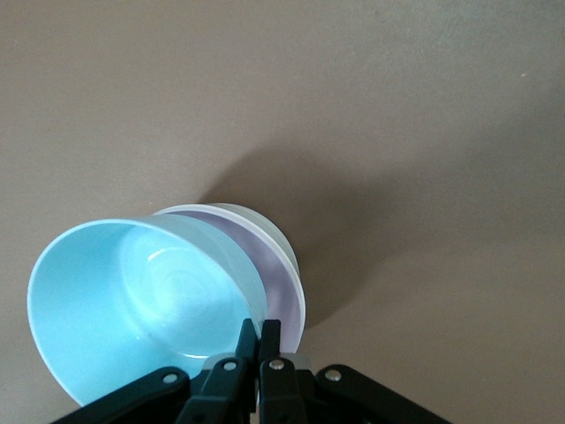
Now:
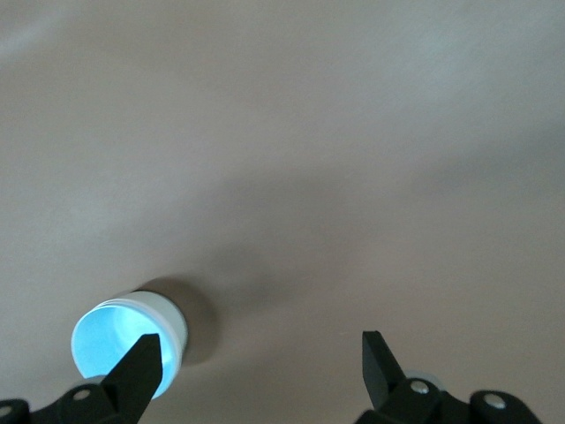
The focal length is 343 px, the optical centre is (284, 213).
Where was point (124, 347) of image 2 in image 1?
[185, 285]
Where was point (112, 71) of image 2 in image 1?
out of view
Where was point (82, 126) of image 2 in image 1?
out of view
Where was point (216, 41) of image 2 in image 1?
out of view
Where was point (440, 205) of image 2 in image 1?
out of view
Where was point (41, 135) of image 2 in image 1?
out of view
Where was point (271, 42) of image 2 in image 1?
out of view
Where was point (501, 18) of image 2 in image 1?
out of view
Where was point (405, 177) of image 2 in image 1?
out of view
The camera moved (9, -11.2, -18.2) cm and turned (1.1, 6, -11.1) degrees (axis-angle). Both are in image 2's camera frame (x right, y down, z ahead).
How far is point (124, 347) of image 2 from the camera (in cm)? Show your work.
Same point in image 1: (185, 285)
Lens distortion: small
Corrected for the turn = (185, 285) rotated by (-1.1, -6, 11.1) degrees = (131, 270)
Parallax in y = 270 - 347 = -77 px
Pixels from centre = 270 - 213 = 57 px
Depth = (focal length * move down - pixels from centre * move ahead) / parallax = (343 * (-11.2) - 57 * (-18.2)) / (-77) = (-3841.6 - (-1037.4)) / (-77) = -2804.2 / (-77) = 36.4 cm
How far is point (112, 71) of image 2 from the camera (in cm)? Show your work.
Same point in image 1: out of view, so can't triangulate
Estimated depth: about 35.2 cm
